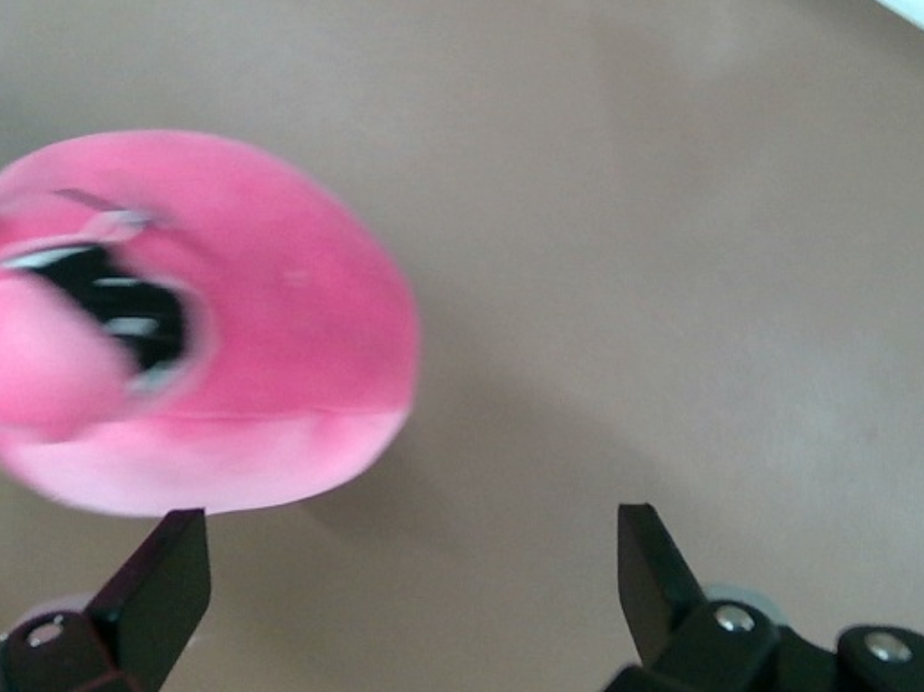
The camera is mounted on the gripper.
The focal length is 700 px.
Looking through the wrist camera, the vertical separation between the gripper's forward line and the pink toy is 34mm up.
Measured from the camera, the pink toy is 253mm away.
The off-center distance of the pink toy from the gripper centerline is 101mm to the left.
